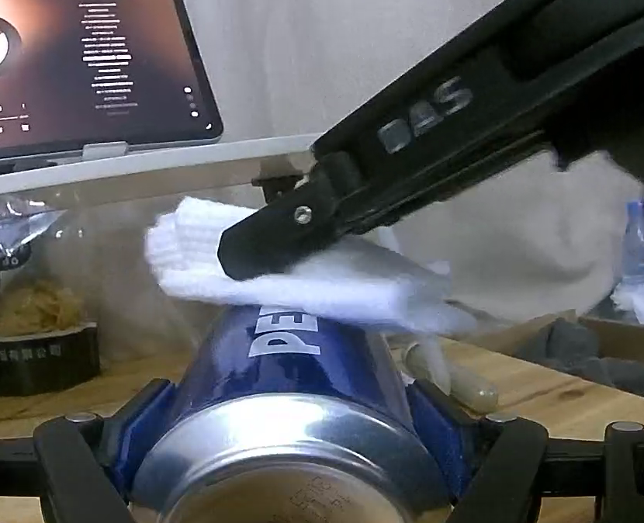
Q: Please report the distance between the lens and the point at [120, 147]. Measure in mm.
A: 329 millimetres.
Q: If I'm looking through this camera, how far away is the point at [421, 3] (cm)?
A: 74.5 centimetres.
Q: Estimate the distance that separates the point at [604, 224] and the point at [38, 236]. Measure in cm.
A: 80.7 centimetres.
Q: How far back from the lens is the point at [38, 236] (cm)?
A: 61.0 centimetres.
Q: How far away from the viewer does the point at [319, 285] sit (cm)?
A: 15.2 centimetres.
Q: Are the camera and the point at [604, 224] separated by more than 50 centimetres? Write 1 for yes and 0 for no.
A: 1
